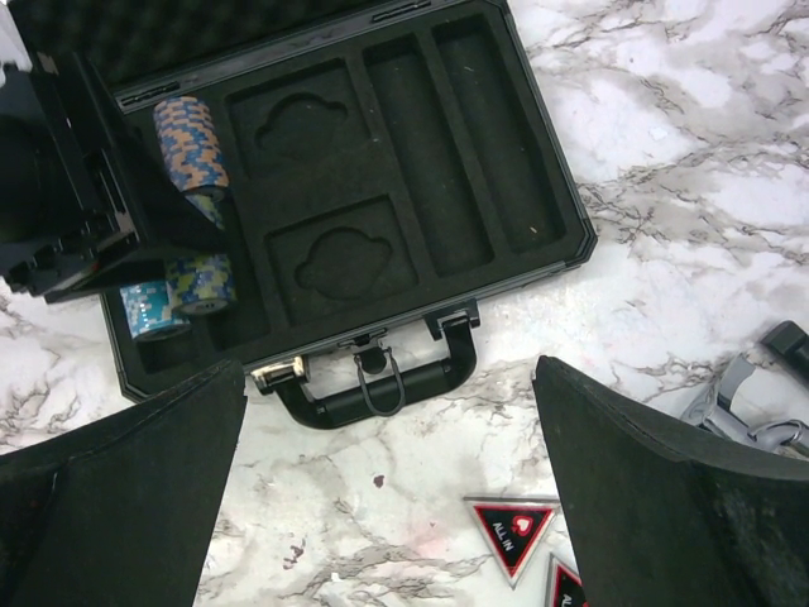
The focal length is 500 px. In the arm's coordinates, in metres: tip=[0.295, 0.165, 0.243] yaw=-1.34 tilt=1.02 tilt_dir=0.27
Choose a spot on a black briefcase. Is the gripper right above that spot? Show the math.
Black briefcase: pixel (480, 141)
Spot straight below the gripper: (421, 378)
Offset right in the picture ≈ 0.047 m
Offset up in the picture ≈ 0.169 m
Picture right, in the arm's axes = (cos(yaw), sin(yaw)) = (cos(-1.34), sin(-1.34)) = (0.229, -0.973)
Picture up, in the arm's axes = (-sin(yaw), cos(yaw)) = (0.973, 0.229)
Move = offset right · picture right + offset up · picture up = 0.047 · (0.229, -0.973) + 0.169 · (0.973, 0.229) = (0.175, -0.007) m
Target = tip + move = (0.295, 0.165) + (0.175, -0.007) = (0.470, 0.158) m
Distance to move = √(0.175² + (-0.007)²) = 0.175 m
Lined up (within 0.02 m)? 0.175 ≥ 0.02, so no
